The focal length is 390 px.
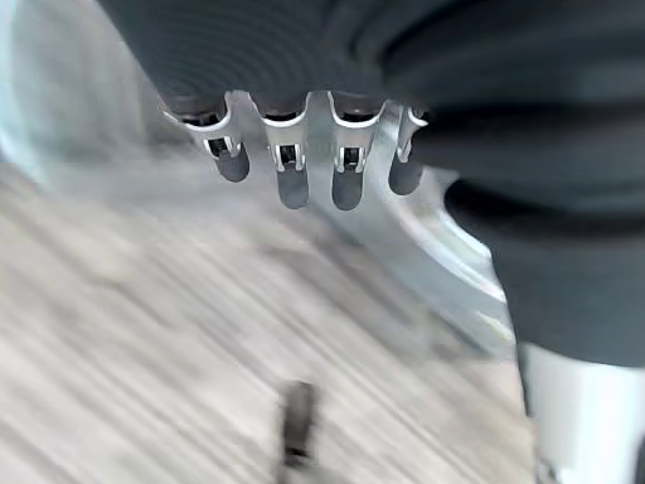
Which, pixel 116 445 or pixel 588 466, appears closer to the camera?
pixel 588 466

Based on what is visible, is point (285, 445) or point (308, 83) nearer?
point (308, 83)

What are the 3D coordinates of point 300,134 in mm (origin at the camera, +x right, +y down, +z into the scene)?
(-9, -42, 155)

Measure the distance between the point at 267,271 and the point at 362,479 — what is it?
38.6 cm

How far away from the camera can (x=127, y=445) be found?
60.0 cm

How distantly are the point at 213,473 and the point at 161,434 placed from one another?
0.102 metres

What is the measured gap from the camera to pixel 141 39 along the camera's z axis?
7.2 centimetres

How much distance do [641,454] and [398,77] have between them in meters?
0.074

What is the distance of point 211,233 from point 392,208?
12.28 inches

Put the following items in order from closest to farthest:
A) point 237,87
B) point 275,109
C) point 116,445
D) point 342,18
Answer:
point 342,18, point 237,87, point 275,109, point 116,445

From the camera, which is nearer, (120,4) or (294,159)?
(120,4)

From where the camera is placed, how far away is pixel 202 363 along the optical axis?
640 mm

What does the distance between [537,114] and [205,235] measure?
2.169 ft

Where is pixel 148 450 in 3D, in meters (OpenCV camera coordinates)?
(-0.266, 0.319, 0.605)

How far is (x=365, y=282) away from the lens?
72.8cm

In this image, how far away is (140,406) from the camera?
2.005 ft

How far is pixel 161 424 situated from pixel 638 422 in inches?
26.66

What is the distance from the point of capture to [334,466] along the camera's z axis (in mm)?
658

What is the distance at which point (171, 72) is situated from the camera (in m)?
0.080

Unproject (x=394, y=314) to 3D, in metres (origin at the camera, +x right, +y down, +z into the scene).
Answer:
(0.135, 0.135, 0.730)

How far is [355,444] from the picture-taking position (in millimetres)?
672

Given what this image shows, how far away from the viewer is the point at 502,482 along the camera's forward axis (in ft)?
2.357

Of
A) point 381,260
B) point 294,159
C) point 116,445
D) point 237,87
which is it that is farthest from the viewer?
point 381,260
